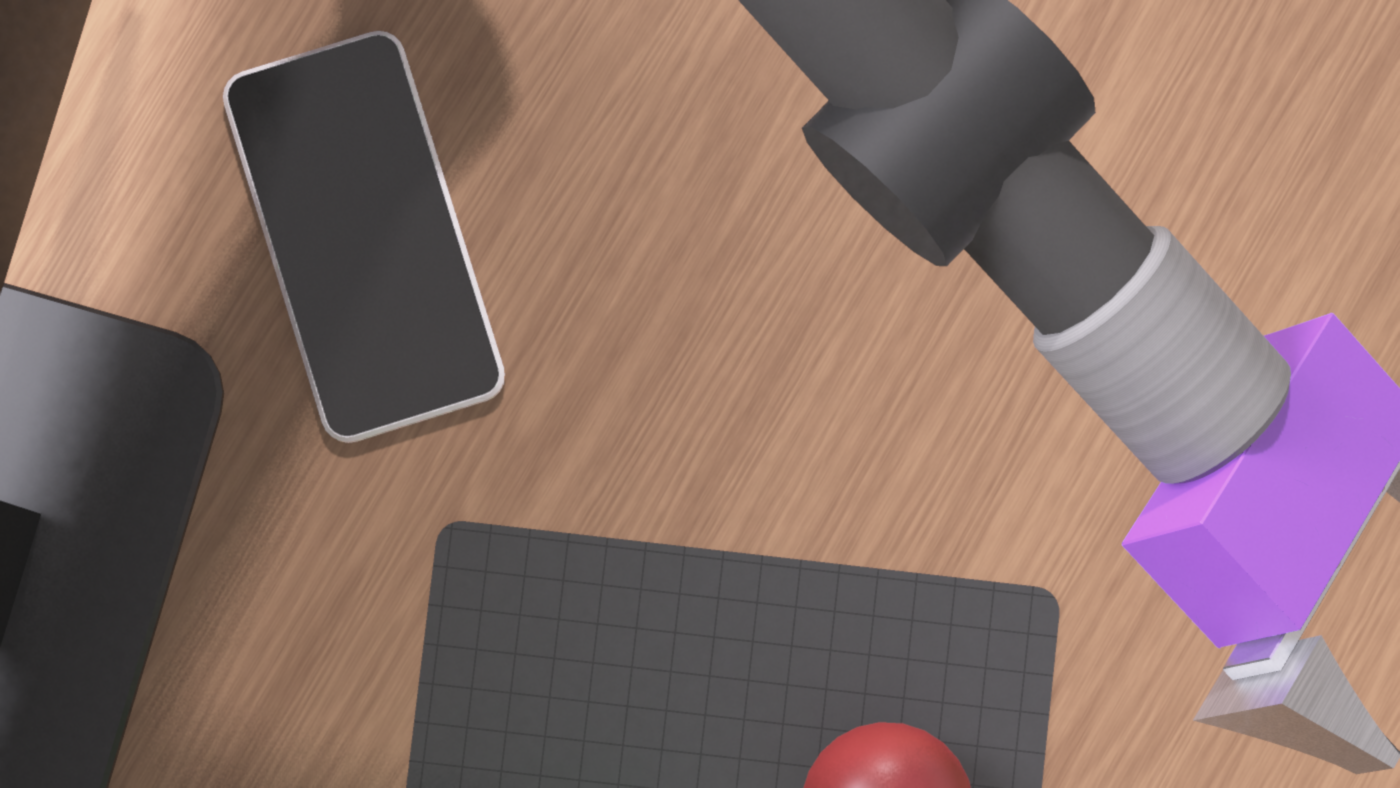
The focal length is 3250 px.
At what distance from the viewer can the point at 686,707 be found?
126.5cm

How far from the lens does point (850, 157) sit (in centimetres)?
97.0

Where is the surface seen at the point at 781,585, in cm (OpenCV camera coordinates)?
(3.2, 7.5, 127.0)

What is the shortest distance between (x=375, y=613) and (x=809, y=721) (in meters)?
0.174

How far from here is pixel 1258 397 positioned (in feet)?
3.287

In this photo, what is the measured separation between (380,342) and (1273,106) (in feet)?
1.202

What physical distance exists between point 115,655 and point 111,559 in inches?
1.46

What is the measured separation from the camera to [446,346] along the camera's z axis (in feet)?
4.165

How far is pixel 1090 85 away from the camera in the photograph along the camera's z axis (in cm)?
129.2

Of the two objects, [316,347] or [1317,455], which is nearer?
[1317,455]

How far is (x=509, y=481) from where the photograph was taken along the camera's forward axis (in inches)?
50.12

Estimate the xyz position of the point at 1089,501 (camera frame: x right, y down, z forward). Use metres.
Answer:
(0.153, 0.042, 1.276)

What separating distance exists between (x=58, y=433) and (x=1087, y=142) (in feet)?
1.379

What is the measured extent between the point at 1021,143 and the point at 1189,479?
123mm

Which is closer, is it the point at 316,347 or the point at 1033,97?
the point at 1033,97

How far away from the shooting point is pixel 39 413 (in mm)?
1263

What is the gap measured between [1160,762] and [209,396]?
15.64 inches

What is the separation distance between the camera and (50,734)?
125.1 cm

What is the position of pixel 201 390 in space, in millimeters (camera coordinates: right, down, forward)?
(-194, -1, 1264)

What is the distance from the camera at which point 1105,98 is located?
4.238ft
